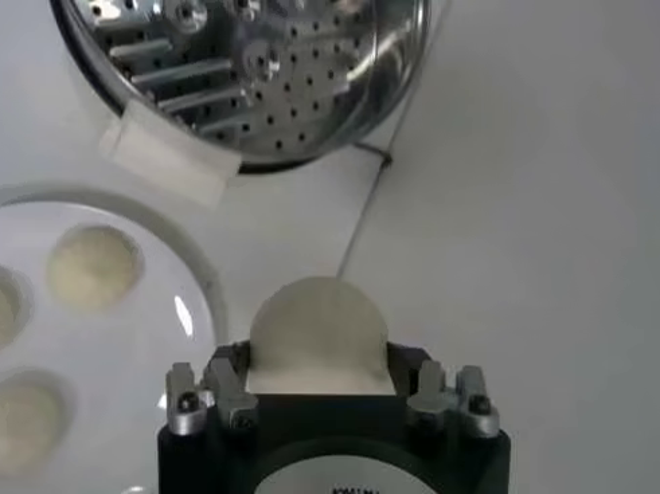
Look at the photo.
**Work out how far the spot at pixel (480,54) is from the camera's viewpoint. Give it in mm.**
728 millimeters

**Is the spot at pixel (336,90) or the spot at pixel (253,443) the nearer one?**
the spot at pixel (253,443)

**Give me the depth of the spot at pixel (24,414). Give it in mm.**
400 millimeters

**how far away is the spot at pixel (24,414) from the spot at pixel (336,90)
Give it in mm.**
426 millimeters

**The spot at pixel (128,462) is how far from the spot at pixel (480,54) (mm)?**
751 millimeters

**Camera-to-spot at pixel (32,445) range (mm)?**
398 millimeters

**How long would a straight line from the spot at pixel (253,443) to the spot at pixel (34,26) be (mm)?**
490 millimeters

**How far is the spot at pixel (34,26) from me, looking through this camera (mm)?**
427 millimeters

